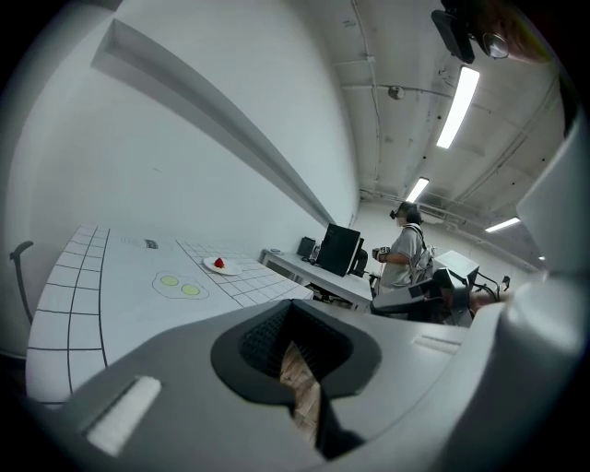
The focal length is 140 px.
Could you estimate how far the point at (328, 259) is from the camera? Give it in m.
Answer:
1.38
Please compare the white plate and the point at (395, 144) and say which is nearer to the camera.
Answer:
white plate
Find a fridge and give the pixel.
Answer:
Not in the image
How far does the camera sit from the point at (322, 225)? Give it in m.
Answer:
2.43
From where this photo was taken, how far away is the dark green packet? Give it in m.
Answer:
No dark green packet in this image
